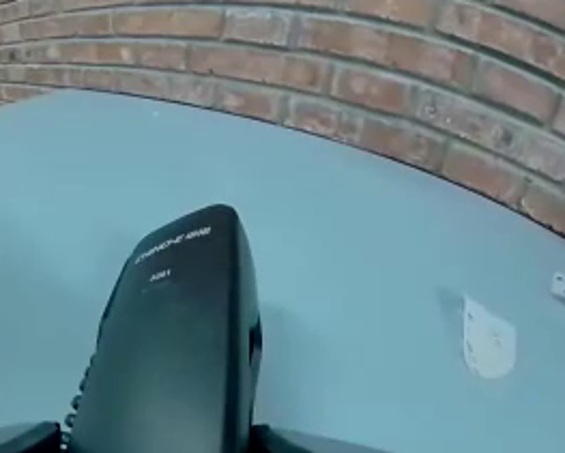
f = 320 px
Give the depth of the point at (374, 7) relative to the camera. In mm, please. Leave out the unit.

422

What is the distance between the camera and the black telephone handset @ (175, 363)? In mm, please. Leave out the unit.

88

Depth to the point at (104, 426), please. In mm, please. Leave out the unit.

75

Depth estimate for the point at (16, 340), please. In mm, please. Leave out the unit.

131

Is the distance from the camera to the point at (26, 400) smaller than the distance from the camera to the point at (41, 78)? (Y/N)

Y

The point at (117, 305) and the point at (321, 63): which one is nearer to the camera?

point at (117, 305)

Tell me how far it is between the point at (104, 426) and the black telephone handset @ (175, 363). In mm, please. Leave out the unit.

30

